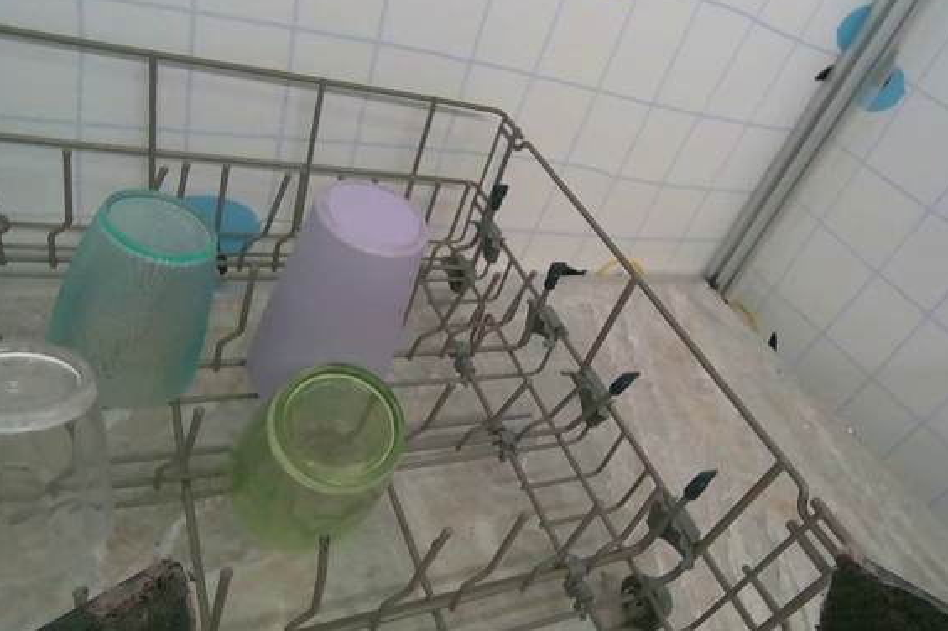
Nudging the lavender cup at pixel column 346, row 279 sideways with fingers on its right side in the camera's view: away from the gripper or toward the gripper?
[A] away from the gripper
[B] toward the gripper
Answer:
A
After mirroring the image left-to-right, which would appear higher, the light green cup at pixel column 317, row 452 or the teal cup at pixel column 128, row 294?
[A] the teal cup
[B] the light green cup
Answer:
A
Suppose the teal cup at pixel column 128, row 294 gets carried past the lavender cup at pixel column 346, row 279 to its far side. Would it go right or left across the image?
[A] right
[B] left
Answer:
A
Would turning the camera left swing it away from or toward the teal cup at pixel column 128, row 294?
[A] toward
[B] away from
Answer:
A
